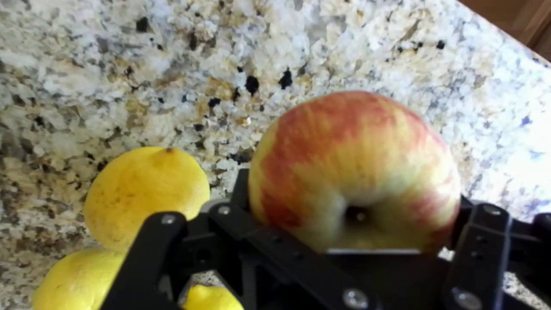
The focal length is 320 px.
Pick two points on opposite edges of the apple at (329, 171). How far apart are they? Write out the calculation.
Physical size ≈ 7.3 cm
Endpoints: (249, 171), (458, 172)
Size in the image = √((458 − 249)² + (172 − 171)²) = 209 px
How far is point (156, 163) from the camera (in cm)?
16.8
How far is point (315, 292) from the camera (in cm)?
7.1
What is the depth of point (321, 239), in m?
0.110
